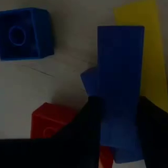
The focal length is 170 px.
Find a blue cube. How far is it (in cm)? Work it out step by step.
Position in the image: (21, 33)
Endpoints: (19, 9), (25, 59)
Span in the image = √((25 − 19)² + (59 − 9)²) = 50 px
Actual span ≈ 3.3 cm
Distance from the camera = focal length × actual span ÷ span in the image = 170 × 3.3 ÷ 50 = 11.2 cm
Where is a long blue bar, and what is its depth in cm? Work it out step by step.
Position in the image: (120, 79)
Endpoints: (98, 88), (139, 88)
Span in the image = 139 − 98 = 41 px
Actual span ≈ 2.3 cm
Distance from the camera = focal length × actual span ÷ span in the image = 170 × 2.3 ÷ 41 = 9.5 cm
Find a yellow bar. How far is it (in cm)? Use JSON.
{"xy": [153, 58], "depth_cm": 10.7}
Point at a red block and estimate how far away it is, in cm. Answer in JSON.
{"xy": [50, 121], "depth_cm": 12.1}
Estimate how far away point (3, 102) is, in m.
0.155
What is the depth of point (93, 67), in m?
0.124
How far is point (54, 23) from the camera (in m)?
0.125
